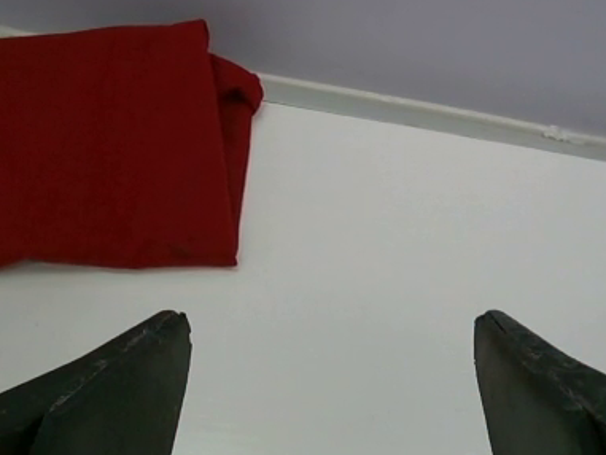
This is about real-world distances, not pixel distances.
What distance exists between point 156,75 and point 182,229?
0.134m

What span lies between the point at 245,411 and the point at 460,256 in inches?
8.41

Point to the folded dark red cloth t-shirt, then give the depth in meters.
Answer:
(66, 150), 0.488 meters

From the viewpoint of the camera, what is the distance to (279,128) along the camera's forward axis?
56.2cm

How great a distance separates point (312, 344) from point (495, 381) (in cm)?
33.3

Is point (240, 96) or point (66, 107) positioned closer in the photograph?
point (66, 107)

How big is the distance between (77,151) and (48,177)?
2.9 cm

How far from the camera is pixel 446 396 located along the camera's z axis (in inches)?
17.39

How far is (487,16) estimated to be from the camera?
1.685 feet

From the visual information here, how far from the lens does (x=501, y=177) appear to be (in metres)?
0.556

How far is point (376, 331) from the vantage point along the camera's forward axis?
464 mm

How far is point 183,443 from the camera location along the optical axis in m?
0.409

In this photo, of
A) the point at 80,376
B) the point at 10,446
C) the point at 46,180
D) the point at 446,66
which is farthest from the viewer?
the point at 446,66

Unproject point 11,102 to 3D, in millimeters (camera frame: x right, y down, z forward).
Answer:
(-224, -96, 504)

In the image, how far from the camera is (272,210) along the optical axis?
20.23 inches

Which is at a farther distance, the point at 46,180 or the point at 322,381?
the point at 46,180

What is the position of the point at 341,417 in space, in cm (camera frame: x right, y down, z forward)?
(2.7, 13.2, 42.7)

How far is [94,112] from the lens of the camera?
19.83 inches
